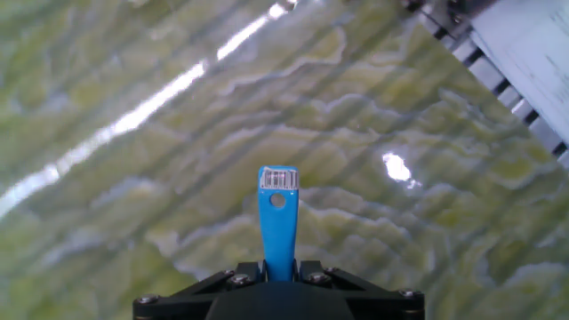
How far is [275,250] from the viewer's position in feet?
0.523

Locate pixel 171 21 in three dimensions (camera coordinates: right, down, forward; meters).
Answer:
(-0.116, -0.135, 0.403)

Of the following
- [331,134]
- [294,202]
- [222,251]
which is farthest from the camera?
[331,134]

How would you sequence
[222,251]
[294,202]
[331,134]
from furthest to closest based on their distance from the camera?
[331,134] > [222,251] > [294,202]

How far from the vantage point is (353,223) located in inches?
14.39

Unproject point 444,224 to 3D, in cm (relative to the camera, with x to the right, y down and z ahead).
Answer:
(14.4, 6.2, 36.8)

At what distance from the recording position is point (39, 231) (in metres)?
0.352

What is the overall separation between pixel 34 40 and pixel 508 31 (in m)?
0.472

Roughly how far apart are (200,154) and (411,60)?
226 millimetres

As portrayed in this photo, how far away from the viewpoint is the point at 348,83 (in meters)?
0.394

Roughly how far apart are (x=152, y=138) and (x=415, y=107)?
253 millimetres

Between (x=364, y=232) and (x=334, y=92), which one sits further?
(x=334, y=92)

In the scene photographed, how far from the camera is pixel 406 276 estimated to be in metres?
0.358

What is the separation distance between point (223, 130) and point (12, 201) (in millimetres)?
196

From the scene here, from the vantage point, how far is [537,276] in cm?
36.3

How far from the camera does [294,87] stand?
392 millimetres

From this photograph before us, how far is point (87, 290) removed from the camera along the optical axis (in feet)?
1.128

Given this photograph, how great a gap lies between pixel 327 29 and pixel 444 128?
15.1cm

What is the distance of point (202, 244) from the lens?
1.168 ft

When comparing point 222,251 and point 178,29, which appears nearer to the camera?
point 222,251

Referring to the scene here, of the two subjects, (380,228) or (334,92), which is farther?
(334,92)

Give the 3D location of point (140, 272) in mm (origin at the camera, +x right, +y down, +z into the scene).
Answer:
(-127, 100, 349)

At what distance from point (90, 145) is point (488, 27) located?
0.405 meters
